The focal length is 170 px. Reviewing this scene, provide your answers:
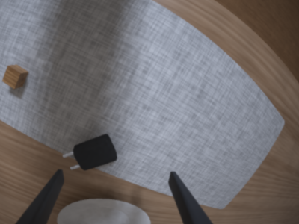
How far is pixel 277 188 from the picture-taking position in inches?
12.87

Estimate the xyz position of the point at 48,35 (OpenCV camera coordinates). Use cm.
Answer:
(-10.2, -8.3, 14.1)

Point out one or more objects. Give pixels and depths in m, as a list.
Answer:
- plate [103, 223]: 0.231 m
- plug [93, 153]: 0.165 m
- block [15, 76]: 0.128 m

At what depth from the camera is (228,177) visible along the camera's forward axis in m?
0.253

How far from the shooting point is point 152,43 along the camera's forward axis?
0.168 metres

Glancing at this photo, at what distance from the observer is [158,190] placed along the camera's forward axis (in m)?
0.228

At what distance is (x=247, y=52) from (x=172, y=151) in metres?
0.171

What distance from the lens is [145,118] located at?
0.625 ft

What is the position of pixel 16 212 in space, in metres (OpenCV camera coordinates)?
(-0.238, 0.191, 0.200)

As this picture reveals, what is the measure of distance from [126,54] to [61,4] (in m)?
0.091

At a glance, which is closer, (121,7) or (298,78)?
(121,7)

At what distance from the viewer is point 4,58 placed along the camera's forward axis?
0.134 m

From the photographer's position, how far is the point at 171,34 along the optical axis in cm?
16.9

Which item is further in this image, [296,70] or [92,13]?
[296,70]

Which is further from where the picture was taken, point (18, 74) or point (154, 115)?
point (154, 115)

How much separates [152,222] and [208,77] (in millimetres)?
252

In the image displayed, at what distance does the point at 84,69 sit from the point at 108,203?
0.179m

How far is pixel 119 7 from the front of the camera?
5.90 inches
